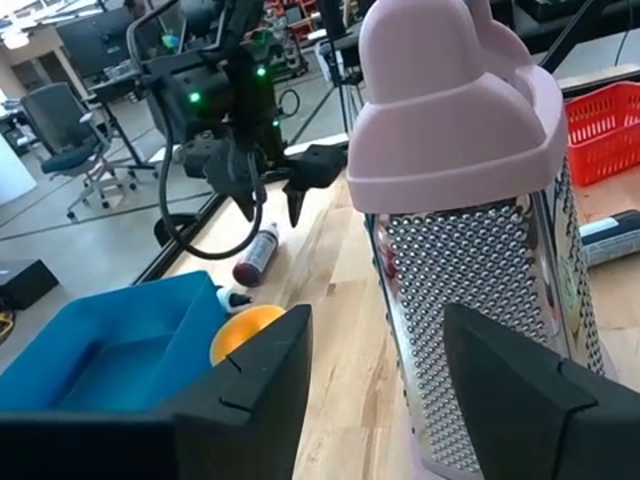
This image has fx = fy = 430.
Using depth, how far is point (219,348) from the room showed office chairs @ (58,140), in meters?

4.067 m

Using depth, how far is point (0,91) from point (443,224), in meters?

6.151 m

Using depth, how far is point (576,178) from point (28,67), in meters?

5.699 m

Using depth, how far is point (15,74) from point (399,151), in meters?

5.959 m

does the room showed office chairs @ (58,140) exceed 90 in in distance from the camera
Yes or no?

Yes.

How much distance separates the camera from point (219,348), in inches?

About 15.4 in from the camera.

